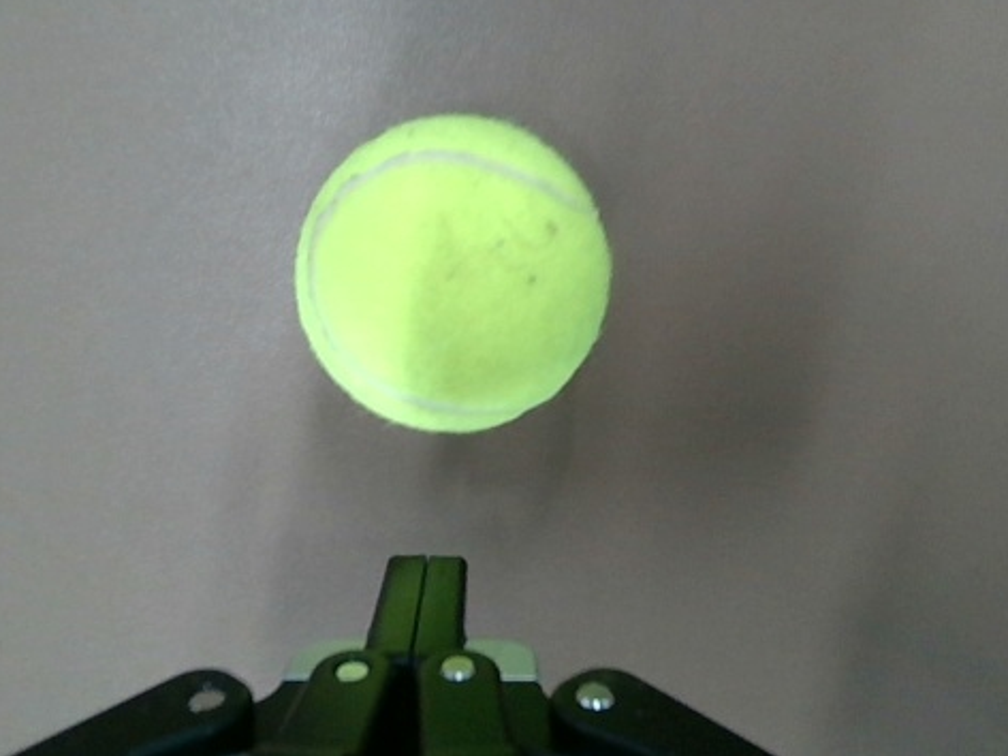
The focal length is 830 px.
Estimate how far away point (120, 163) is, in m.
0.19
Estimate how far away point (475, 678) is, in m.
0.12
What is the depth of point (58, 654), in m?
0.21
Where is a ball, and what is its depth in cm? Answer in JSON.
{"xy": [453, 272], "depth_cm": 16.0}
